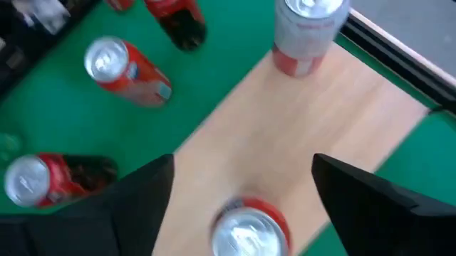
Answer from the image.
The red strawberry soda can near column 249, row 230 is at a depth of 205 millimeters.
To center on the red strawberry soda can near column 249, row 230, the arm must translate right.
According to the wrist camera, the red strawberry soda can near column 249, row 230 sits relative to the claw's center line at 101 millimeters down.
